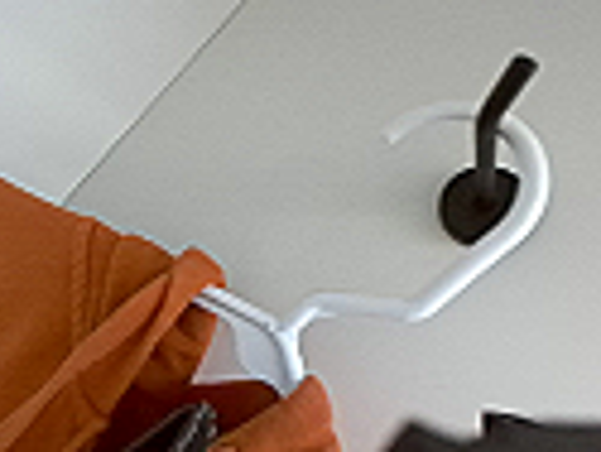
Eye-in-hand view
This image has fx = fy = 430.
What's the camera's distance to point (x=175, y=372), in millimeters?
That's 208 millimeters.
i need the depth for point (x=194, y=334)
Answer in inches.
8.2 inches, roughly.
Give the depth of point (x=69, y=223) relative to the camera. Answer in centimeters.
I'd estimate 21.7 centimeters.
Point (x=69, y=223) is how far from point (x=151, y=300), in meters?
They're about 0.080 meters apart.
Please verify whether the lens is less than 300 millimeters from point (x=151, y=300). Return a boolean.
True
